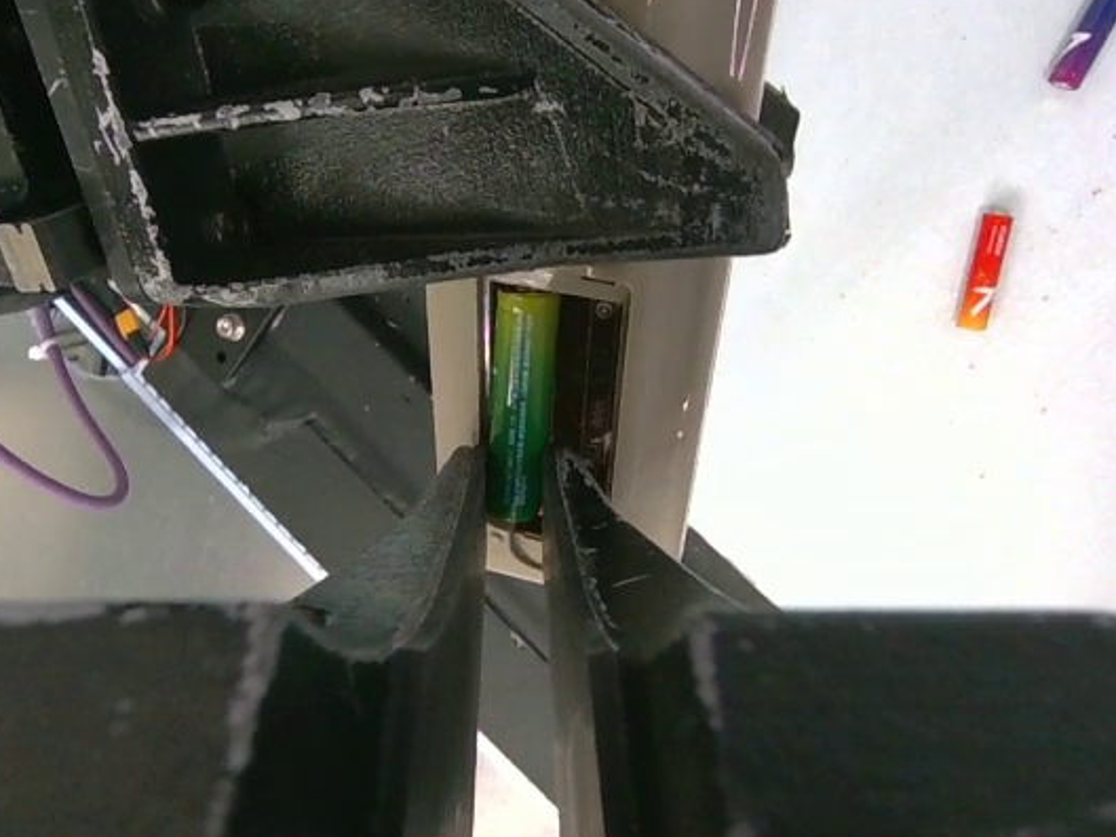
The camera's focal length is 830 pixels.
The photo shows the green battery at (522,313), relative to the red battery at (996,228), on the left.
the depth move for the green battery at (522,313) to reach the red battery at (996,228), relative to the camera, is farther
